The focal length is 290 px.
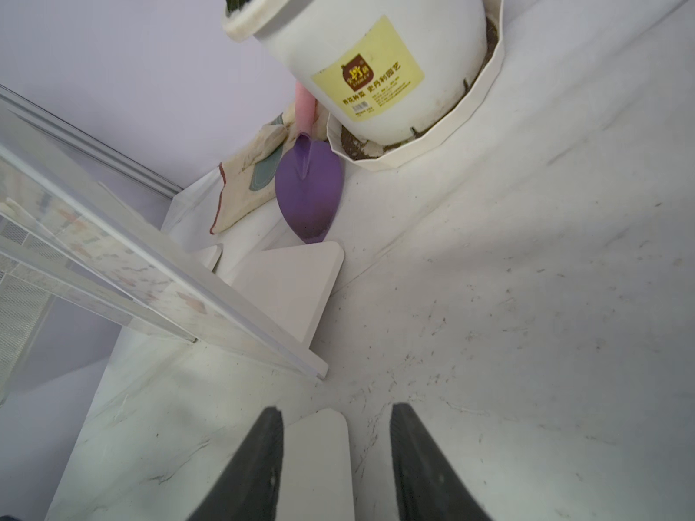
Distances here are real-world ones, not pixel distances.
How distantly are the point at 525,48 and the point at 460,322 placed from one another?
187 mm

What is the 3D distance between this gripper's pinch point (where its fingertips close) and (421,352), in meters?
0.10

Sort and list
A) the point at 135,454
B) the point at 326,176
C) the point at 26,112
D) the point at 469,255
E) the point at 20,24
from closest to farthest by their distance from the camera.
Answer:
the point at 469,255
the point at 326,176
the point at 135,454
the point at 20,24
the point at 26,112

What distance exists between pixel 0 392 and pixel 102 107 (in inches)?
18.01

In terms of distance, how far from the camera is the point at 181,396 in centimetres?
33.5

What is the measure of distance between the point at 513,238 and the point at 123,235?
0.20m

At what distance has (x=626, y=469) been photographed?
11.6 cm

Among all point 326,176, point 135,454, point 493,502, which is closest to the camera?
point 493,502

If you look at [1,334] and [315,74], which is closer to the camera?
[315,74]

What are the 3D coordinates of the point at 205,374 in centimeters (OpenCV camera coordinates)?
(-16.0, 11.8, 32.0)

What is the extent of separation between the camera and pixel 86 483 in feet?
1.37

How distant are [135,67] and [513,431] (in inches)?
23.49

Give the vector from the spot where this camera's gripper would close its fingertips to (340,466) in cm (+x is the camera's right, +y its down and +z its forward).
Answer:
(-0.1, 6.9, 8.5)

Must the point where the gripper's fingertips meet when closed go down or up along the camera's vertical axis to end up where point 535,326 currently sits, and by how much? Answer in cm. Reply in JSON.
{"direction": "up", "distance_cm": 1.9}

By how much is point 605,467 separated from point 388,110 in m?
0.21

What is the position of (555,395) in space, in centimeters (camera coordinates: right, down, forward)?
(9.2, 5.6, 13.6)

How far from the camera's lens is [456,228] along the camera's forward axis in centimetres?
19.4

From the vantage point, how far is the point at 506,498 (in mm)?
134

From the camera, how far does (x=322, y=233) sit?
27.5 cm

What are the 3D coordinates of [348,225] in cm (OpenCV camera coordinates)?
(0.0, -2.9, 26.0)

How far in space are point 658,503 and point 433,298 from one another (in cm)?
11.0

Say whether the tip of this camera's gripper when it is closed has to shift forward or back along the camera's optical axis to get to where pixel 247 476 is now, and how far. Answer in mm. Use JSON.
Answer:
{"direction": "back", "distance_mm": 31}

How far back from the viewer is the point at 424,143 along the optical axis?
0.22 metres

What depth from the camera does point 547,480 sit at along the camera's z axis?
5.03 inches

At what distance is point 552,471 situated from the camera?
0.13 m

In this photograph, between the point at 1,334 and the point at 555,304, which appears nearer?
the point at 555,304

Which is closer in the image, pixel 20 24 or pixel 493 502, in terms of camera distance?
pixel 493 502
